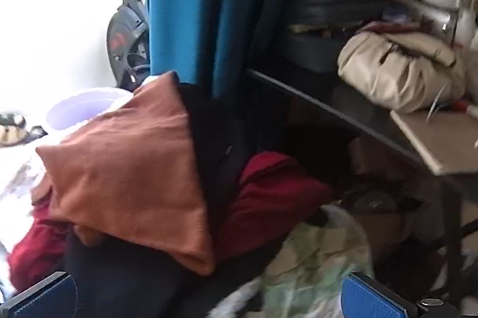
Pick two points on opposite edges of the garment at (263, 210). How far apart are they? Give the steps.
Physical size: about 11.1 cm
Edges: (240, 179), (282, 235)
Apparent size = sqrt((282 - 240)^2 + (235 - 179)^2) = 70 px
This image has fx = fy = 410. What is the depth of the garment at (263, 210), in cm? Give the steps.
Depth = focal length * physical size / apparent size = 410 * 11.1 / 70 = 65.0 cm
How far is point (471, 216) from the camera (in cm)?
98.3
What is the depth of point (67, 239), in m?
0.618
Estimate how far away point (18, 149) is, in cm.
183.2
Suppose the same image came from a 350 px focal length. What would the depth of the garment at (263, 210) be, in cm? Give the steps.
Depth = focal length * physical size / apparent size = 350 * 11.1 / 70 = 55.5 cm
